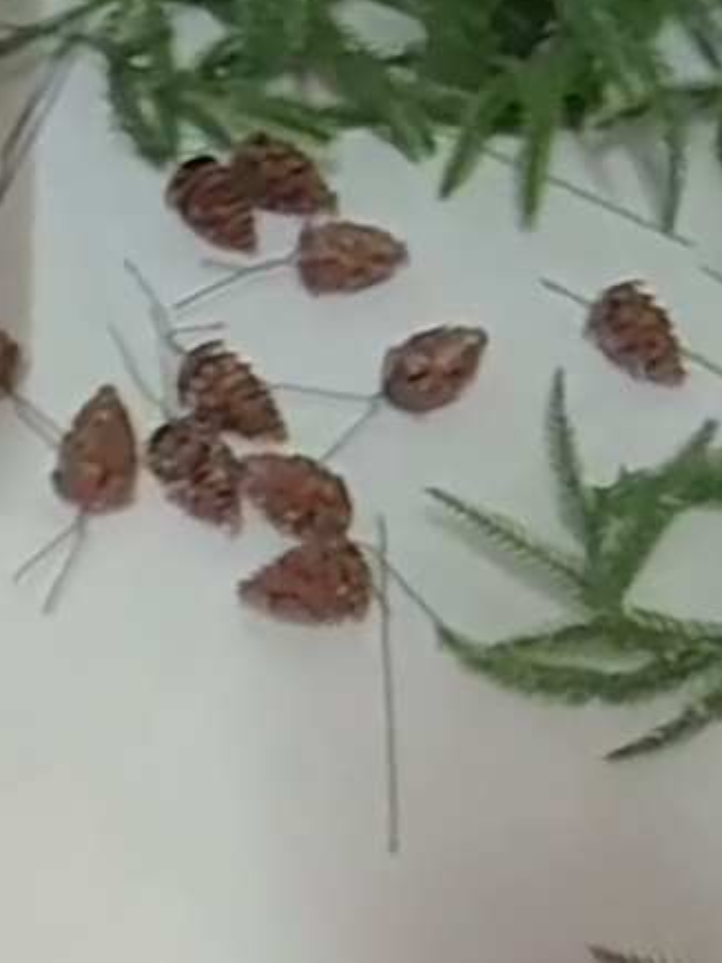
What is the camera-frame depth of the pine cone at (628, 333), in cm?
50.4
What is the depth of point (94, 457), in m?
0.457
